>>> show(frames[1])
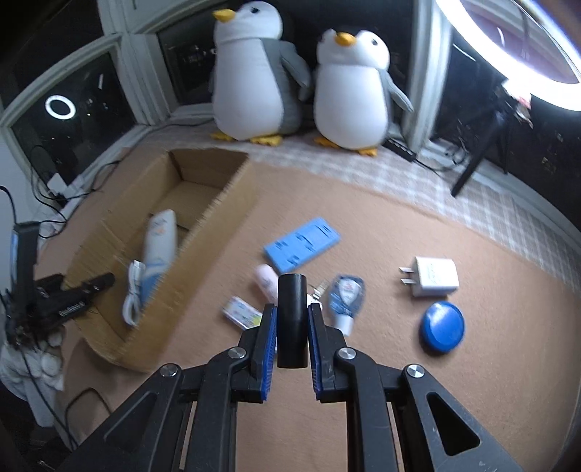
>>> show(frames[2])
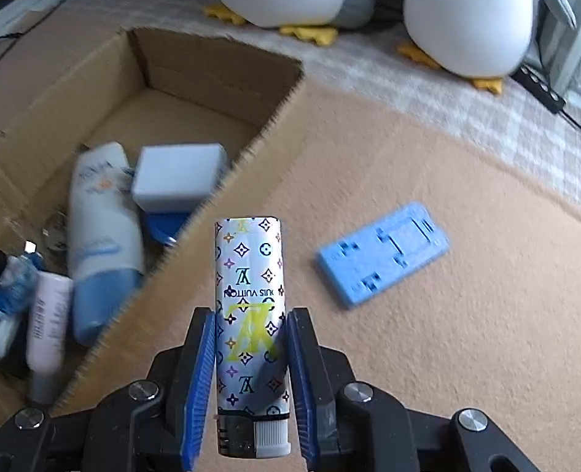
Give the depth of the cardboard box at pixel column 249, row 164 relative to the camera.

17.4 cm

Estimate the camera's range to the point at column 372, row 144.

25.9 cm

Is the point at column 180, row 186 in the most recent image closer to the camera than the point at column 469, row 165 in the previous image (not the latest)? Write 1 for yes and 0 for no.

1

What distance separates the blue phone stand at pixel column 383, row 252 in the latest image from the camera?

21.1 cm

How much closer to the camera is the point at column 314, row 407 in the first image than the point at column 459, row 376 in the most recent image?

2.6 cm

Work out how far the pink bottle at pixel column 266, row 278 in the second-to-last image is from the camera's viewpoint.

20.2 cm

